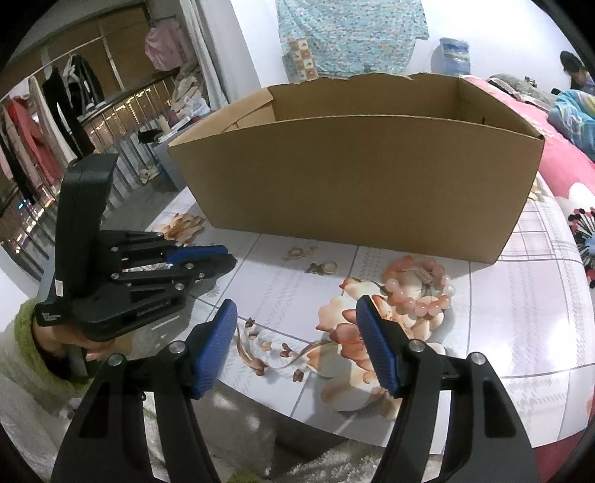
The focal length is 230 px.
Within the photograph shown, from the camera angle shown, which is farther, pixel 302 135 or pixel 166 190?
pixel 166 190

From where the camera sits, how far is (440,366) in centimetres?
6.0

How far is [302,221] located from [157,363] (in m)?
0.155

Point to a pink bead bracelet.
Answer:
(420,290)

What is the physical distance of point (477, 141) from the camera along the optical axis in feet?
0.271

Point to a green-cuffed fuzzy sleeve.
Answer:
(26, 375)

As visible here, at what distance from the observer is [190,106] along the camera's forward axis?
1456 millimetres

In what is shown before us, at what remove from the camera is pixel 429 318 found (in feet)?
0.432

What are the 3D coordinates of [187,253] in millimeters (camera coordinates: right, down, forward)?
(-96, 7, 188)

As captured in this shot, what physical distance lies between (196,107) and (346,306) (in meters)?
1.916

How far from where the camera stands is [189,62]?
1.511m

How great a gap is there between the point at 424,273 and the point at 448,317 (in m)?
0.039

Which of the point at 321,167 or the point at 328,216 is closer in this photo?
the point at 321,167

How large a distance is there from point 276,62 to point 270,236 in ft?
7.060

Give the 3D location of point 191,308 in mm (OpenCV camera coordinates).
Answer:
(-96, 58, 192)

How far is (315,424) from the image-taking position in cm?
10.8

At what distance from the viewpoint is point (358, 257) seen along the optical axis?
184 millimetres

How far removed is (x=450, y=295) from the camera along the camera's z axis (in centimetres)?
13.3

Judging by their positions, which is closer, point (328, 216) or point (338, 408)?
point (338, 408)
